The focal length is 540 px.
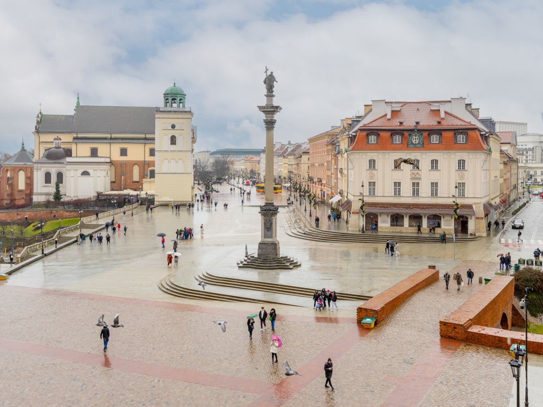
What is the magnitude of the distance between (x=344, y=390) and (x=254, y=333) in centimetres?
631

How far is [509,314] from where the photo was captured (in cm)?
2542

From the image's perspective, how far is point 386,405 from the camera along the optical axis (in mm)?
14190

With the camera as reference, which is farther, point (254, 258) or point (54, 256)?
point (54, 256)

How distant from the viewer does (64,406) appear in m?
14.7

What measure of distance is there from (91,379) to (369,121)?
142 feet

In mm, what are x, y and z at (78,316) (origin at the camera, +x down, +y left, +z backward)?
(4940, 8388, -23795)

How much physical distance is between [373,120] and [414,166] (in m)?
7.35

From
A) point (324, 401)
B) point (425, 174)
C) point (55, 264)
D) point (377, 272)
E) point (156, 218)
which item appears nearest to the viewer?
point (324, 401)

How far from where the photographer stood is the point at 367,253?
4016cm

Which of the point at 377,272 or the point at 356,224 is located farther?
the point at 356,224

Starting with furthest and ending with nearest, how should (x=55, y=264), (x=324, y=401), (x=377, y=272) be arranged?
(x=55, y=264)
(x=377, y=272)
(x=324, y=401)

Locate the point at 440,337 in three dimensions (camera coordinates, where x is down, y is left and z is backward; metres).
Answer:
(4.71, -5.96, -19.08)

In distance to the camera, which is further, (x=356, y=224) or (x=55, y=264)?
(x=356, y=224)

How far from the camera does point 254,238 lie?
1962 inches

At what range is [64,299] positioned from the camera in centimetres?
2735

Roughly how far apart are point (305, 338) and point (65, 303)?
42.2ft

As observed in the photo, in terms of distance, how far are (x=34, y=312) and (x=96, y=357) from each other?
25.6 feet

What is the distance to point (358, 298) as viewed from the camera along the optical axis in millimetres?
26277

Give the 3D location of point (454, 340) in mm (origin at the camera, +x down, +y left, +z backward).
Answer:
(4741, -6304, -18688)

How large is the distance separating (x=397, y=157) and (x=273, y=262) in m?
21.4

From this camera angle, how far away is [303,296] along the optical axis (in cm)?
2706

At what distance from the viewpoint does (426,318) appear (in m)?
21.7
